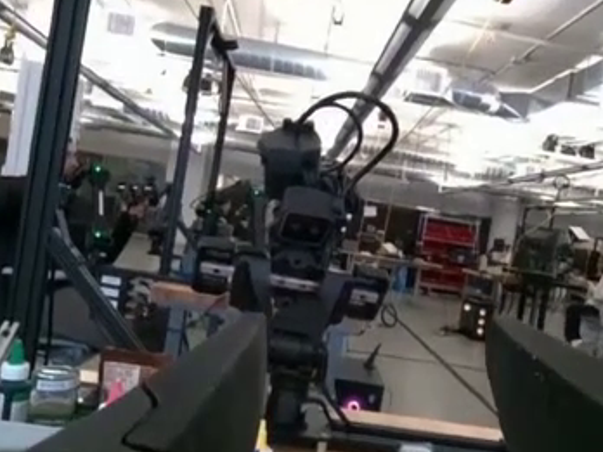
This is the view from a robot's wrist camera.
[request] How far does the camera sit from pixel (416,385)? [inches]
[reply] about 147.2 inches
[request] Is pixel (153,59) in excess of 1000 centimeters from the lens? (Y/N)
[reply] N
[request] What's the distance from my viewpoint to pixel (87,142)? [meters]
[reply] about 5.034 meters
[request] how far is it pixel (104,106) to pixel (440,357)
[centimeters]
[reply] about 358.2 centimeters
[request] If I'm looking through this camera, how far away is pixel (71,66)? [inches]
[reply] about 29.6 inches
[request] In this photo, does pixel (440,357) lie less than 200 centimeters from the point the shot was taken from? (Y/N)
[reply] N
